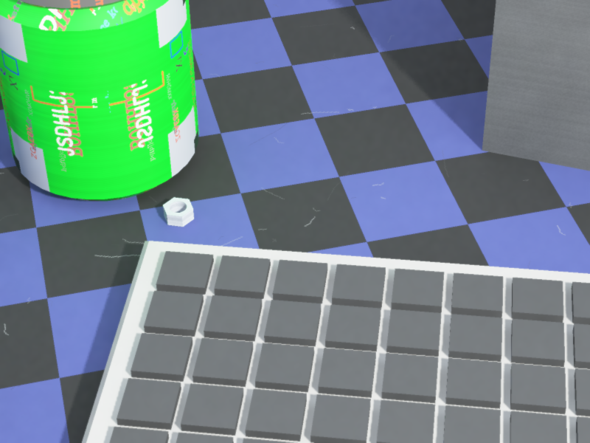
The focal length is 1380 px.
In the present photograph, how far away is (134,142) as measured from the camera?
0.481 m

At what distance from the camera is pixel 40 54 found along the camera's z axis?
45.5 cm

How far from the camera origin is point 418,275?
445 mm

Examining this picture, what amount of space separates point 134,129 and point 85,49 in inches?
1.51

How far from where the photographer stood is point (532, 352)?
419mm

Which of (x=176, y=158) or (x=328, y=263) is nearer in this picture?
(x=328, y=263)

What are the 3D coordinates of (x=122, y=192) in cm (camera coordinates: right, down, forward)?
(-6.2, -1.0, 49.3)

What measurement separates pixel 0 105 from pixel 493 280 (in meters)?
0.219

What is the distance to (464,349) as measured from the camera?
0.420 m

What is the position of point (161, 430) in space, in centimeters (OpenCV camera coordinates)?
(-3.9, 6.1, 40.2)

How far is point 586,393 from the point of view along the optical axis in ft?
1.332

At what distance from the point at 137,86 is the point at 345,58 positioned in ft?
0.417

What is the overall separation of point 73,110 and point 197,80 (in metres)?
0.099

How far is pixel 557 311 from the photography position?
43.2 cm

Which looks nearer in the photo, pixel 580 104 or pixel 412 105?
pixel 580 104

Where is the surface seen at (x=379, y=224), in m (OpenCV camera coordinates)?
(0.030, 0.001, 0.490)

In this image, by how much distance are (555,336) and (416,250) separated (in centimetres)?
7.2

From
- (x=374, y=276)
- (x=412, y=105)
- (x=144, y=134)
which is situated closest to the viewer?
(x=374, y=276)

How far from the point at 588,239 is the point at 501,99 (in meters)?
0.062

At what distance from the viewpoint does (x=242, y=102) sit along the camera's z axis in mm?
546

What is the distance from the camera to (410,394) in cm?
40.7

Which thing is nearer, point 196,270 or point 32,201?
point 196,270

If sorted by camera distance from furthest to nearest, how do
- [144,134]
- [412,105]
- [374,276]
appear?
[412,105] > [144,134] > [374,276]
